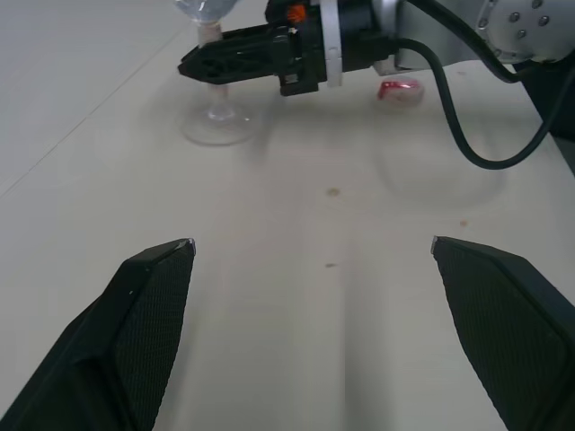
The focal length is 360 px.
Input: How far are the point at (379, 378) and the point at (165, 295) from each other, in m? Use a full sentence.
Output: The vector from the point at (379, 378) to the point at (165, 295) has a length of 0.112 meters.
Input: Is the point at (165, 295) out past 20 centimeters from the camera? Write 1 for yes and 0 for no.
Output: 0
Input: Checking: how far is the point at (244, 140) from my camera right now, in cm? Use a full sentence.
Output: In camera coordinates, the point at (244, 140) has a depth of 26.8 centimeters.
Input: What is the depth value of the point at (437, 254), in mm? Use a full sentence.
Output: The camera is separated from the point at (437, 254) by 101 millimeters.
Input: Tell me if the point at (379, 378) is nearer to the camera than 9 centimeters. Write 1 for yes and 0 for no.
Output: 0
